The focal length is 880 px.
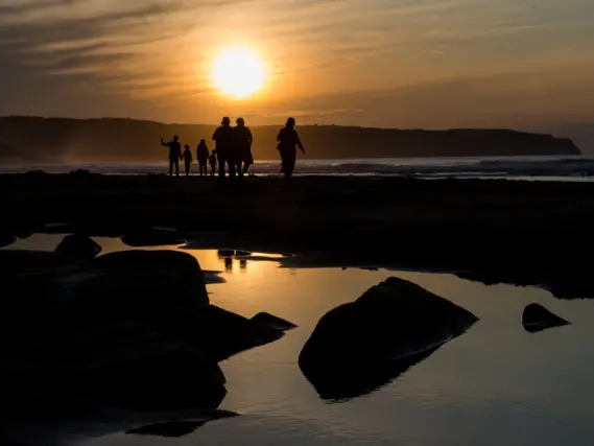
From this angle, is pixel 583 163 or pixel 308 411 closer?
pixel 308 411

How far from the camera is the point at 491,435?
5.31 meters

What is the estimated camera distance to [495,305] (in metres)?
9.38

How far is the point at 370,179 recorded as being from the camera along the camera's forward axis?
3518cm

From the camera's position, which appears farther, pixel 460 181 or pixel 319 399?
pixel 460 181

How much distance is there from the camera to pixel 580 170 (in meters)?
51.5

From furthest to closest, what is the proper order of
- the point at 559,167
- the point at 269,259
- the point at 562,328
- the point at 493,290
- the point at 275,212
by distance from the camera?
the point at 559,167, the point at 275,212, the point at 269,259, the point at 493,290, the point at 562,328

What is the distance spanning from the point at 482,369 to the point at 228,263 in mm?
6392

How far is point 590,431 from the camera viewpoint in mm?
5347

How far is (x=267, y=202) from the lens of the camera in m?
22.3

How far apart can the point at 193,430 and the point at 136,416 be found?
1.47ft

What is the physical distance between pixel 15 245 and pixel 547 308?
32.1ft

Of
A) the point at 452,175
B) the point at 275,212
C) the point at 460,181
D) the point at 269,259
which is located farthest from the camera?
the point at 452,175

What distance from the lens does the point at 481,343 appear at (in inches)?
305

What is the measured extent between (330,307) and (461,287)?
1949mm

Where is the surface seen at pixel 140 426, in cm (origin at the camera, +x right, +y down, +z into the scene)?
(-98, 128, 556)

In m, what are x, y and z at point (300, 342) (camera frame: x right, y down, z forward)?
(0.03, 1.06, 7.86)

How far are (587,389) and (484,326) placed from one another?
7.13ft

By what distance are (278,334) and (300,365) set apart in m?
1.01

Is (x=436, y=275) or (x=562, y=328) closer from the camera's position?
(x=562, y=328)

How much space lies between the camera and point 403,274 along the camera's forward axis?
11.4 meters

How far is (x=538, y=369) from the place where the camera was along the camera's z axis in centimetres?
683

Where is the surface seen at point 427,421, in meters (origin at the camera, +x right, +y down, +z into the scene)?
(0.83, 1.27, 5.63)
